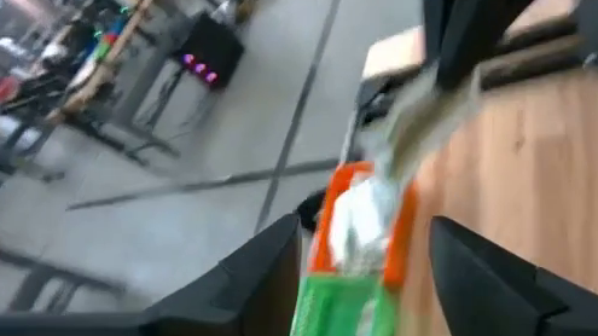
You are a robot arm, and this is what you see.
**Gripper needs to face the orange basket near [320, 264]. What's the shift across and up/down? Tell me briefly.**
Approximately 1.3 inches left and 8.6 inches down.

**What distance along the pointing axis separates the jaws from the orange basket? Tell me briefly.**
12.4 inches ahead.

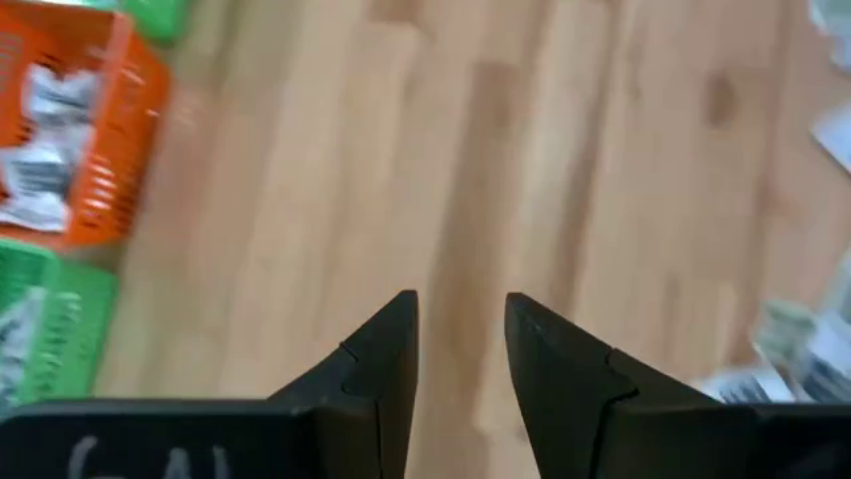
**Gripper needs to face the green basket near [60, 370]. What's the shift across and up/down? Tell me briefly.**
Approximately 9.4 inches left and 4.3 inches down.

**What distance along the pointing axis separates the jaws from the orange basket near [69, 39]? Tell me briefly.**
9.1 inches ahead.

